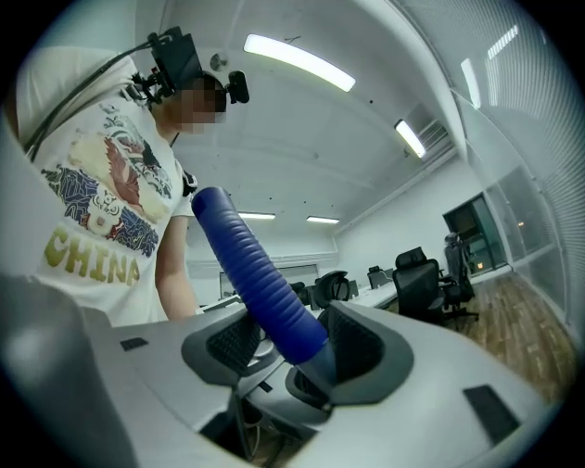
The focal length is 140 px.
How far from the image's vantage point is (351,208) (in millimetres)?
5011

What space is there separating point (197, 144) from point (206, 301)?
13.456 feet

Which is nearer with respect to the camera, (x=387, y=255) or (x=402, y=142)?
(x=402, y=142)

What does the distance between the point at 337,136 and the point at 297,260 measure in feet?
12.829

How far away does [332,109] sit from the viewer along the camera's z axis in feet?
6.345

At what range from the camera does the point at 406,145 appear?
2.547m

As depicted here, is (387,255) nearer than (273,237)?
Yes

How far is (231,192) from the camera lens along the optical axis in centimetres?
339.1

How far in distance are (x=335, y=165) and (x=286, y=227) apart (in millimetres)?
2778

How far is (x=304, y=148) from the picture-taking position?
2630mm

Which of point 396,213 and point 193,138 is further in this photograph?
point 396,213

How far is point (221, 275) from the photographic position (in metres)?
4.049

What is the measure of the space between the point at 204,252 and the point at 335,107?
16.226 ft

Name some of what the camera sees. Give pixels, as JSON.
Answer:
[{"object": "blue grip", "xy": [259, 274]}]

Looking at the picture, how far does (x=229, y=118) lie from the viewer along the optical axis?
5.902 feet

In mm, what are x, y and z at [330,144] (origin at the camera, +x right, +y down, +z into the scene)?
(787, -1880, 2584)

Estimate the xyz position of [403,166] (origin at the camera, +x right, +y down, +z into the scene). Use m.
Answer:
(3.183, -1.957, 3.163)

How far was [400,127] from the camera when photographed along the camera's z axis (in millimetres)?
1521
